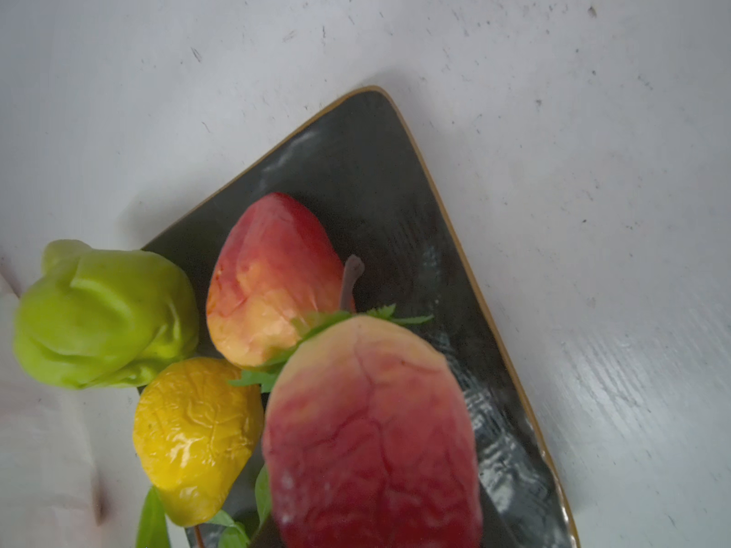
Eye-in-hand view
Input: depth from camera for the spot at pixel (262,111)
A: 247mm
B: 101mm
C: 158mm
Output: C
Input: Tell me the distance between the camera and the spot at pixel (644,318).
A: 114mm
B: 58mm
C: 223mm
Output: A
Input: Give me the depth of the spot at pixel (332,129).
A: 134mm
B: 491mm
C: 256mm
Output: A
